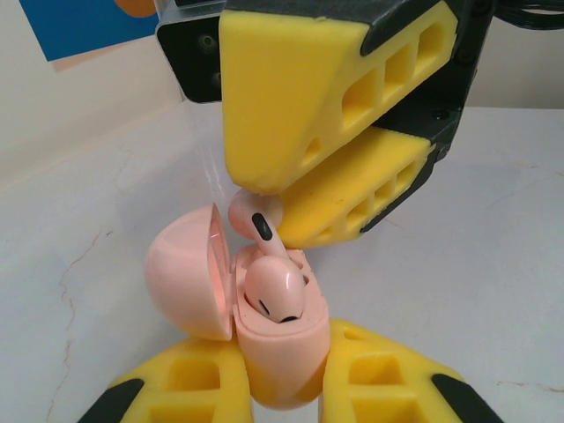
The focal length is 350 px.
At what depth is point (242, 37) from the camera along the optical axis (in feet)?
0.243

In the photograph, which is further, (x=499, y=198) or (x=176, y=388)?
(x=499, y=198)

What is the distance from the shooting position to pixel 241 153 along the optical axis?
0.080m

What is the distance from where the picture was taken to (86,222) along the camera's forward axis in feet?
1.180

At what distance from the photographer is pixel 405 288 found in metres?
0.238

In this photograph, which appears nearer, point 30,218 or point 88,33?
point 30,218

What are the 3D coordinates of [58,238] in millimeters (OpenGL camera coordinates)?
(-222, -29, -340)

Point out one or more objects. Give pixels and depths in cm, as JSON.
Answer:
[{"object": "open pink case", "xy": [189, 273], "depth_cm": 6.4}]

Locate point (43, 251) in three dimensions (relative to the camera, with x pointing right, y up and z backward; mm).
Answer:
(-226, -40, -325)

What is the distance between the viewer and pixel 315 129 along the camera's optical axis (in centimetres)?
7.3

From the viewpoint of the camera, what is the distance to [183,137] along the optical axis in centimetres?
53.9

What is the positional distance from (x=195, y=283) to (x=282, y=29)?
0.053 metres

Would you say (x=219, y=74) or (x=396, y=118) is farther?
(x=219, y=74)

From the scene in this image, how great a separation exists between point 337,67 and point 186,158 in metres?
0.429

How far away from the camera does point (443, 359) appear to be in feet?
0.631

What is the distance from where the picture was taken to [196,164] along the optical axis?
44.9cm

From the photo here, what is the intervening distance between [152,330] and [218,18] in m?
0.195

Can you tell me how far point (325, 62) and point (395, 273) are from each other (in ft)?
0.697
